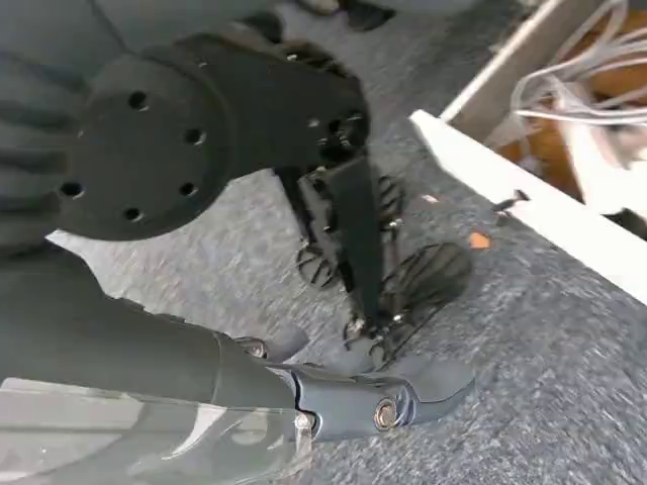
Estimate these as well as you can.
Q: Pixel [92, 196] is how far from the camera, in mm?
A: 224 mm or so.
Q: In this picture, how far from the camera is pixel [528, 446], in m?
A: About 0.498 m.
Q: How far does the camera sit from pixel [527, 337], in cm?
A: Its depth is about 54.3 cm.
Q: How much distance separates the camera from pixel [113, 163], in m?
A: Somewhere near 0.220 m.
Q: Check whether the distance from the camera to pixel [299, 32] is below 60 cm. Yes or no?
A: no
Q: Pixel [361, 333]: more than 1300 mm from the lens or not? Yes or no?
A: no
